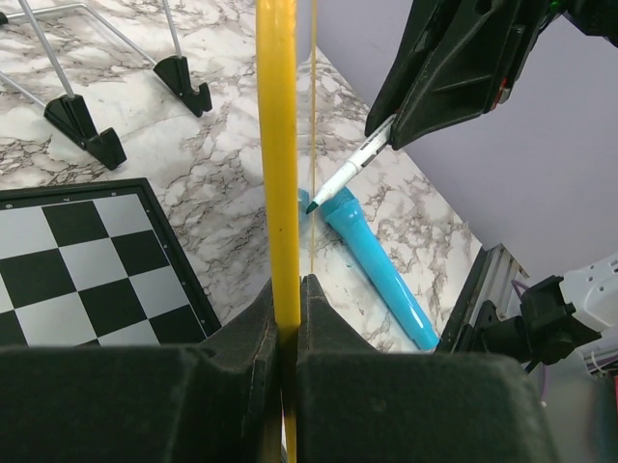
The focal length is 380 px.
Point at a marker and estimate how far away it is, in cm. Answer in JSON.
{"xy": [377, 140], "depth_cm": 20.1}
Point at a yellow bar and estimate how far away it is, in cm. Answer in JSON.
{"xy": [275, 31], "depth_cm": 5.6}
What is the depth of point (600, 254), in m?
0.70
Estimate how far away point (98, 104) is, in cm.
37.5
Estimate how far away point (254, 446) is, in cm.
6.7
